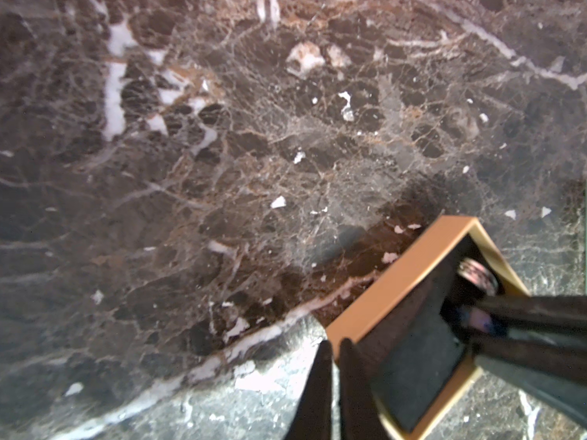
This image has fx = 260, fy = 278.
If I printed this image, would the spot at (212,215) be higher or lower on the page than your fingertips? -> higher
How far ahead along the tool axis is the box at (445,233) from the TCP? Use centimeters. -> around 3.4 cm
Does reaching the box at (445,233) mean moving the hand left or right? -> right
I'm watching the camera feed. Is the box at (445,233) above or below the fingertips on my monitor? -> above
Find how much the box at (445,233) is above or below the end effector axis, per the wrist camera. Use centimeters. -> 2.6 cm up
